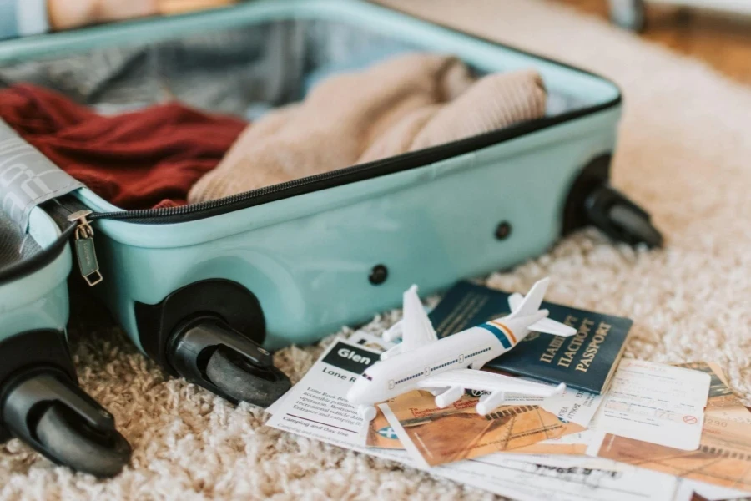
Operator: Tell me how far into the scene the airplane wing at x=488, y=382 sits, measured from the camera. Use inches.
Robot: Somewhere near 25.5 in.
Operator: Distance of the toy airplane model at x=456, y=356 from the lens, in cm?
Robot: Approximately 66.3 cm.
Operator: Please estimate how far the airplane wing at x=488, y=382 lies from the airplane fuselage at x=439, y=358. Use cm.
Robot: My estimate is 3.2 cm.
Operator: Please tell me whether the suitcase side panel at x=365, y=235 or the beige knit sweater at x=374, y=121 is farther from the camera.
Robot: The beige knit sweater is the farther one.
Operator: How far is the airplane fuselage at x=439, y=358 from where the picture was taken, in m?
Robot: That's 0.656 m.
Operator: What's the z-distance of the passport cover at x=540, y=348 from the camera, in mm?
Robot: 713 mm from the camera.
